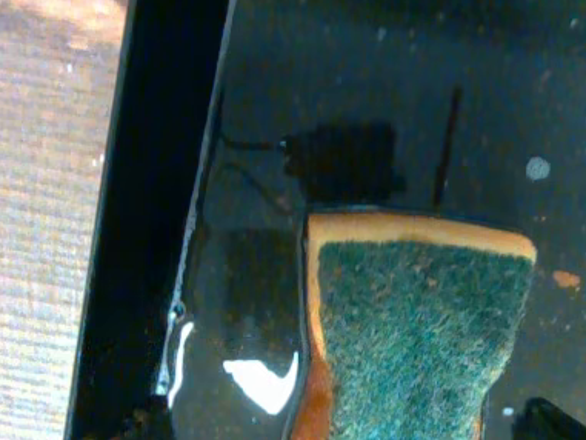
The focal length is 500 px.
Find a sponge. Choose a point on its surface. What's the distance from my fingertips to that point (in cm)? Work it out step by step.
Where the fingertips would meet: at (340, 424), depth: about 9.5 cm
Sponge: at (419, 279), depth: about 11.2 cm
Forward = object depth - fingertip depth = 11.2 - 9.5 = 1.7 cm
Right of the fingertips: about 1.7 cm
Down from the fingertips: about -2.7 cm
Total distance = sqrt(forward^2 + right^2 + down^2) = sqrt(1.7^2 + 1.7^2 + (-2.7)^2) = 3.6 cm
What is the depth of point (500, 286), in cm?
10.9
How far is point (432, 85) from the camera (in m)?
0.131
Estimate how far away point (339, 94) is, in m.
0.131
